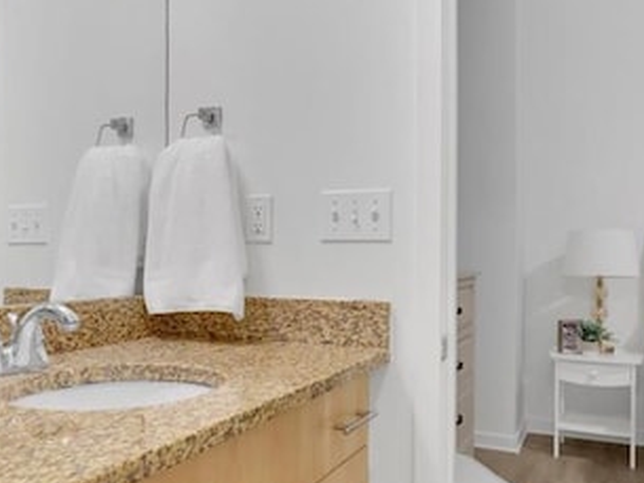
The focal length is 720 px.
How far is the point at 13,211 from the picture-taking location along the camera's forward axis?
1.39 meters

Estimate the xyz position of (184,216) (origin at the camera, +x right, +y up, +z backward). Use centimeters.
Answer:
(-32, 6, -164)

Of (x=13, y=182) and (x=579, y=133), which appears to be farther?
(x=579, y=133)

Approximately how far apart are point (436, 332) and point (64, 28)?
3.46 ft

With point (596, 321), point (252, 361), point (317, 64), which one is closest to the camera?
point (252, 361)

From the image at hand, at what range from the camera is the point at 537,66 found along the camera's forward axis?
4349 mm

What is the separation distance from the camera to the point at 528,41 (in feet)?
14.3

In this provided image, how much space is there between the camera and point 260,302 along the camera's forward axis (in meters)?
1.67

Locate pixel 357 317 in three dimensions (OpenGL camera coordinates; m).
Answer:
(0.07, -0.16, -1.57)

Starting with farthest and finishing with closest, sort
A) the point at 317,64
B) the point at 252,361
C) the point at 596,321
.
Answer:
the point at 596,321, the point at 317,64, the point at 252,361

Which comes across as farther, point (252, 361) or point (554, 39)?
point (554, 39)

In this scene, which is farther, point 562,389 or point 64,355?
point 562,389

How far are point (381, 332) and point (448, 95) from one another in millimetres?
512

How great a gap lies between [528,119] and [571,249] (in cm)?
85

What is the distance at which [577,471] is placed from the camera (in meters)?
3.66

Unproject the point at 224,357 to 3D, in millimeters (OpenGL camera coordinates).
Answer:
(-200, -237, -1448)

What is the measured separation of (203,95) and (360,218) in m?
0.51

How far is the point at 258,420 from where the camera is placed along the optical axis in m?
0.97

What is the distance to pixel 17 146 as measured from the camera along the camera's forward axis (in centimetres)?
140

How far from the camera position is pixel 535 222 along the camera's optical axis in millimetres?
4322

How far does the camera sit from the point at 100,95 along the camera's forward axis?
5.46 feet

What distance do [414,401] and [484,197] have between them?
8.83 ft

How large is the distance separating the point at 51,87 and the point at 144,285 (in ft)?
1.67
